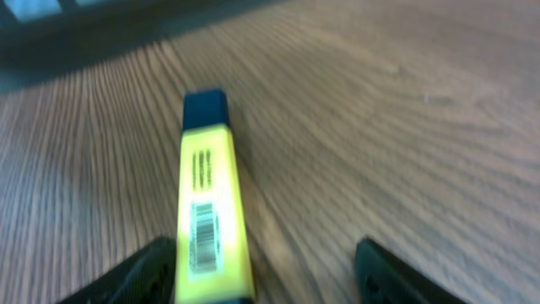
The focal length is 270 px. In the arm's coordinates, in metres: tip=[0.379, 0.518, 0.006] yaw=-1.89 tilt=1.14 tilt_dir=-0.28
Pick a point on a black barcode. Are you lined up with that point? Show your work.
Black barcode: pixel (205, 240)
Spot straight below the gripper: (270, 262)
Offset right in the image ≈ -0.021 m
Offset up in the image ≈ 0.004 m
Image right, in the arm's axes = (cos(yaw), sin(yaw)) = (cos(-1.89), sin(-1.89)) = (-0.314, -0.949)
Image up, in the arm's axes = (-sin(yaw), cos(yaw)) = (0.949, -0.314)
Move = offset right × image right + offset up × image up = -0.021 × (-0.314, -0.949) + 0.004 × (0.949, -0.314) = (0.010, 0.019) m
Target = tip + move = (0.379, 0.518) + (0.010, 0.019) = (0.389, 0.537) m
Length of the move = √(0.010² + 0.019²) = 0.021 m
Lined up (within 0.02 m)? 0.021 ≥ 0.02, so no
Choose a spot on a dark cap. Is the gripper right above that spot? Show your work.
Dark cap: pixel (205, 104)
Spot straight below the gripper: (270, 262)
Offset right in the image ≈ -0.033 m
Offset up in the image ≈ 0.077 m
Image right, in the arm's axes = (cos(yaw), sin(yaw)) = (cos(-1.89), sin(-1.89)) = (-0.314, -0.949)
Image up, in the arm's axes = (-sin(yaw), cos(yaw)) = (0.949, -0.314)
Move = offset right × image right + offset up × image up = -0.033 × (-0.314, -0.949) + 0.077 × (0.949, -0.314) = (0.083, 0.007) m
Target = tip + move = (0.379, 0.518) + (0.083, 0.007) = (0.462, 0.525) m
Length of the move = √(0.083² + 0.007²) = 0.083 m
Lined up (within 0.02 m)? 0.083 ≥ 0.02, so no
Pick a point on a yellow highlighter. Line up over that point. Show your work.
Yellow highlighter: pixel (214, 274)
Spot straight below the gripper: (270, 262)
Offset right in the image ≈ -0.016 m
Offset up in the image ≈ -0.008 m
Image right, in the arm's axes = (cos(yaw), sin(yaw)) = (cos(-1.89), sin(-1.89)) = (-0.314, -0.949)
Image up, in the arm's axes = (-sin(yaw), cos(yaw)) = (0.949, -0.314)
Move = offset right × image right + offset up × image up = -0.016 × (-0.314, -0.949) + (-0.008) × (0.949, -0.314) = (-0.003, 0.018) m
Target = tip + move = (0.379, 0.518) + (-0.003, 0.018) = (0.376, 0.536) m
Length of the move = √((-0.003)² + 0.018²) = 0.018 m
Lined up already (within 0.02 m)? 0.018 < 0.02, so yes
